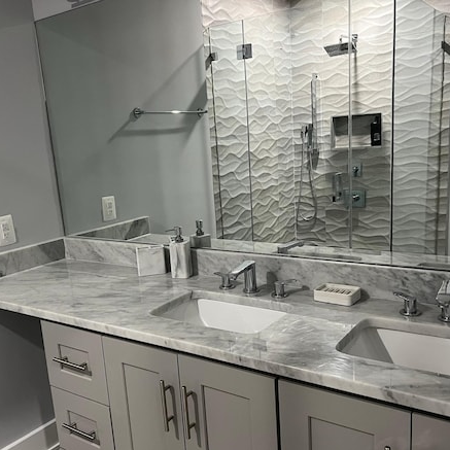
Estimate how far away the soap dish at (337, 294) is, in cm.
153.0
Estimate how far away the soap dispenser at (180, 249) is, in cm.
189.1
